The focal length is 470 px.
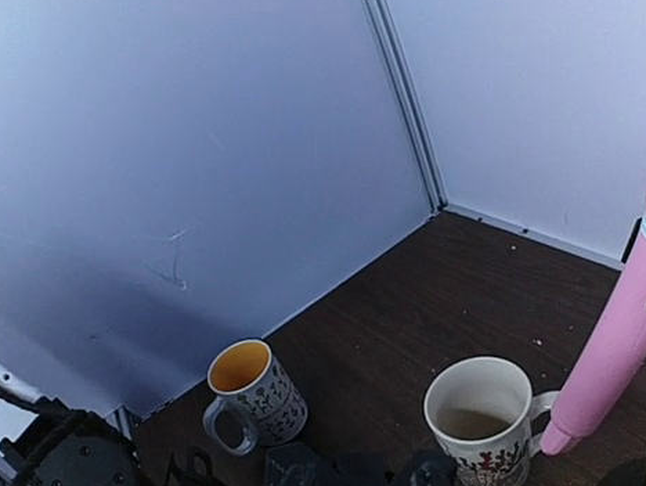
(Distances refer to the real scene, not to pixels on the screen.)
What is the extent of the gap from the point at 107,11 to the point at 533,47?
23.56 inches

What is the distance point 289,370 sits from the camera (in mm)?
684

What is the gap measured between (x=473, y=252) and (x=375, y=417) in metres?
0.339

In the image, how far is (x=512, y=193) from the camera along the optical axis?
2.466 feet

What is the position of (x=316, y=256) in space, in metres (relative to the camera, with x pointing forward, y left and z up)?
(0.858, 0.013, -0.025)

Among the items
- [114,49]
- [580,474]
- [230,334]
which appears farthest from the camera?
[230,334]

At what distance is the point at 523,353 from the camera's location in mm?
547

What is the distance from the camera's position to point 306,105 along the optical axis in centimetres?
76.5

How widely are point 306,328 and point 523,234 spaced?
39.6cm

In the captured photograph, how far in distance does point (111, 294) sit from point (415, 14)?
2.201 feet

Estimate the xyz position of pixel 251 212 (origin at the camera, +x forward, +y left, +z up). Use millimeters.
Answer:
(770, 119, 50)

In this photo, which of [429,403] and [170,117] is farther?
[170,117]

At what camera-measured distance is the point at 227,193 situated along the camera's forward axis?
740 millimetres

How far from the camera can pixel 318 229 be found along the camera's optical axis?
2.767ft

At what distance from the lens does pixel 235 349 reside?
1.895 ft

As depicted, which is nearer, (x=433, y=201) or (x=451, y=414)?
(x=451, y=414)

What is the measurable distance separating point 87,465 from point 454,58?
0.723 metres

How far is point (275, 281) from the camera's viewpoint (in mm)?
829

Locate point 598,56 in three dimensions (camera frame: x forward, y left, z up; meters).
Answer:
(0.478, -0.337, 0.231)

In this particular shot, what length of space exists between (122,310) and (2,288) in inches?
7.85

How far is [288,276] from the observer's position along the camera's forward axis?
0.840 m

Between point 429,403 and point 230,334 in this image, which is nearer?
point 429,403

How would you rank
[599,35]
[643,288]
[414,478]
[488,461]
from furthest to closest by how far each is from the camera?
1. [599,35]
2. [488,461]
3. [643,288]
4. [414,478]
